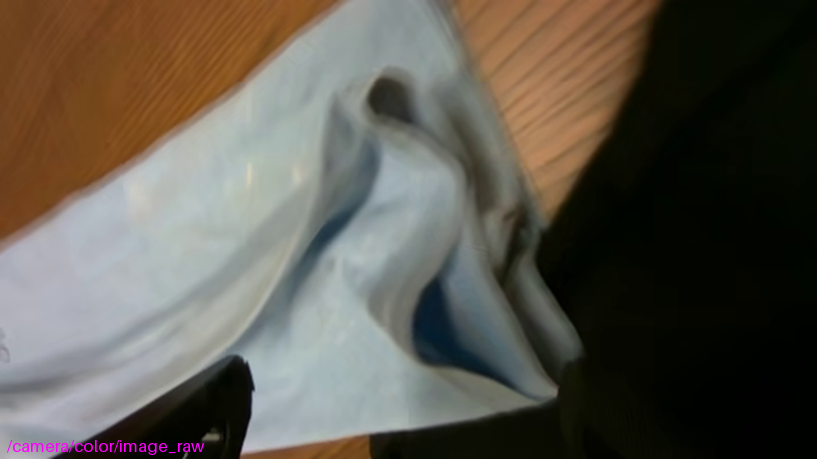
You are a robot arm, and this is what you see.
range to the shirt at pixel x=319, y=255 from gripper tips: 0.124 meters.
